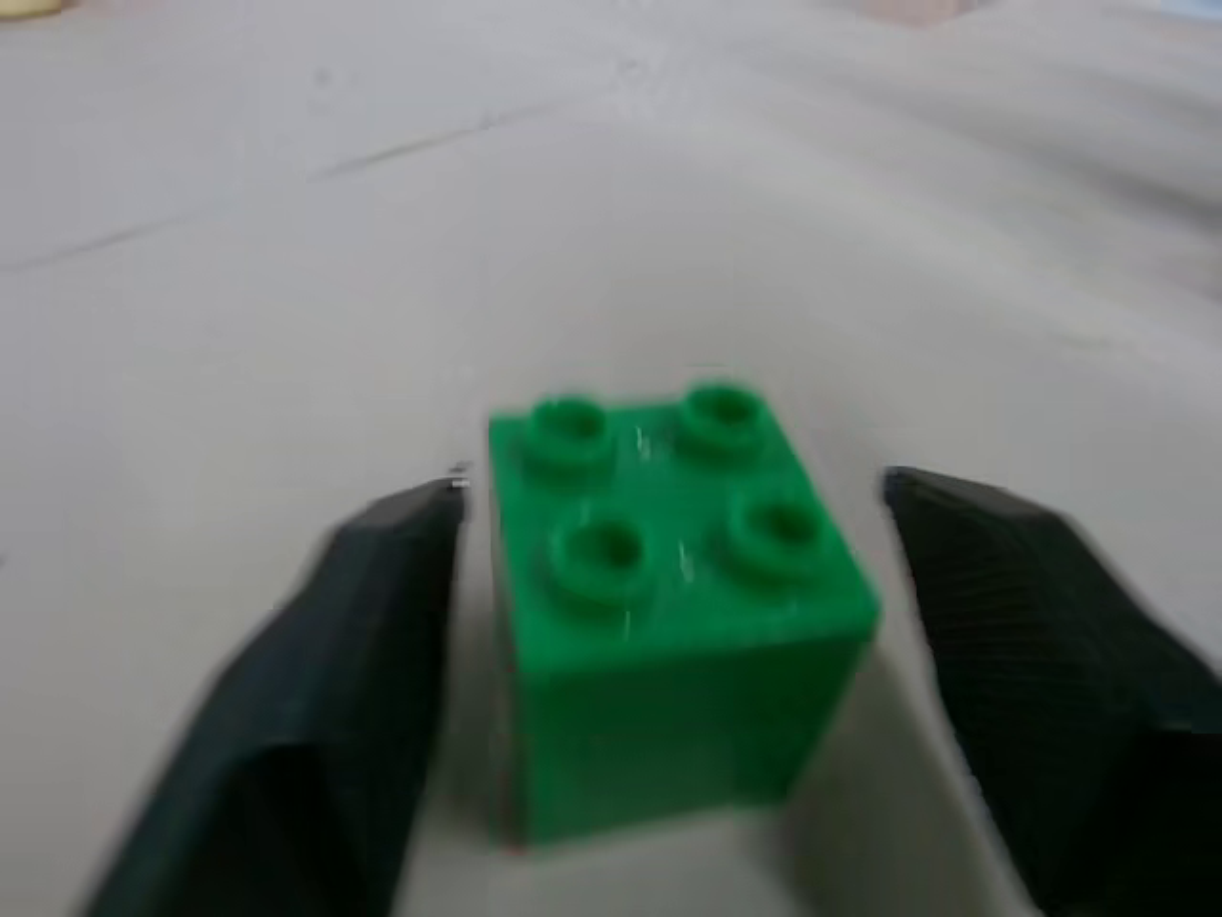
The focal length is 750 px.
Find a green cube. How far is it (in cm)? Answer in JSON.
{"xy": [669, 591], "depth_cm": 7.0}
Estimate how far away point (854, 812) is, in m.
0.09
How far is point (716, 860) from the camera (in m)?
0.08
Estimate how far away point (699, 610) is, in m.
0.07
